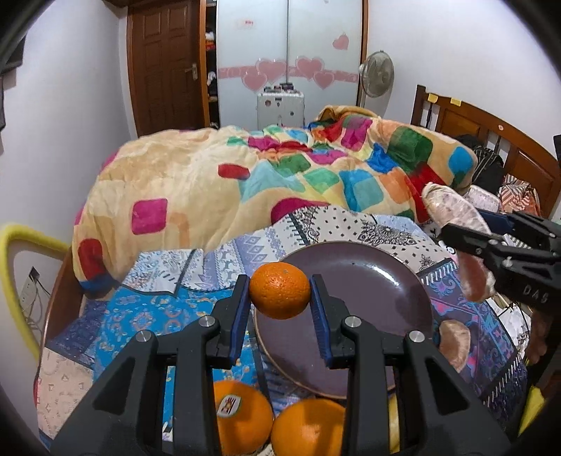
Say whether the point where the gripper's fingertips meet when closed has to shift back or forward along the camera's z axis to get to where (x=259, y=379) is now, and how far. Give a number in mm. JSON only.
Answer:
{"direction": "forward", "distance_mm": 31}

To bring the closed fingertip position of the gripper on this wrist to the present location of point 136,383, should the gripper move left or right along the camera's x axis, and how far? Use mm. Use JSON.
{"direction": "left", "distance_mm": 41}

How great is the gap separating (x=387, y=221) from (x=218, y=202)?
14.92 inches

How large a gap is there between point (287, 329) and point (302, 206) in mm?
238

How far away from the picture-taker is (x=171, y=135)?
0.71 meters

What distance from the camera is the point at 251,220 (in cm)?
38.9

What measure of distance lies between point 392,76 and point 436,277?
1817 mm

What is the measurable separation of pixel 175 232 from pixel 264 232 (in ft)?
0.58

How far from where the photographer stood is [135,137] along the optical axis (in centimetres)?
196.4

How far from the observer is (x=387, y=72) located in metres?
1.24

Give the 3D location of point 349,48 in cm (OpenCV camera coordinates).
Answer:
(65.1, -170.3, 146.5)

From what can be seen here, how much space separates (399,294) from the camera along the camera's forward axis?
0.22m

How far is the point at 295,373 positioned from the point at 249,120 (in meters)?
1.94

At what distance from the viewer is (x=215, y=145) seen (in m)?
0.68

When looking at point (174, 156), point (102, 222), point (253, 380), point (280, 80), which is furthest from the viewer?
point (280, 80)

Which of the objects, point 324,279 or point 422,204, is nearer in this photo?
point 324,279

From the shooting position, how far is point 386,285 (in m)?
0.23

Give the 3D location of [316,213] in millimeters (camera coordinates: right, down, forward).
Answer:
(64, -23, 386)

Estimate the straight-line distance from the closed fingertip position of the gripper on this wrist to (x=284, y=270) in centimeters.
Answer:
2.5

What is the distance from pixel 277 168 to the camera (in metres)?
0.59

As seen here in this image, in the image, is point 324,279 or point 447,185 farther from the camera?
point 447,185

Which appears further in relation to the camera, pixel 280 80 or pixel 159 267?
pixel 280 80

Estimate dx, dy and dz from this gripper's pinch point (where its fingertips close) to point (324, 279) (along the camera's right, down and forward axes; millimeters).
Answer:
(52, 28, 115)

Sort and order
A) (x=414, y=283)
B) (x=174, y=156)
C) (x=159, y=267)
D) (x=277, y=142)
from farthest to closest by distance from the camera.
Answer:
(x=277, y=142) > (x=174, y=156) > (x=159, y=267) > (x=414, y=283)

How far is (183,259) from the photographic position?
34.4cm

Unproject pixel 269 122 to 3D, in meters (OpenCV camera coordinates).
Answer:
(-0.090, -0.776, 1.492)
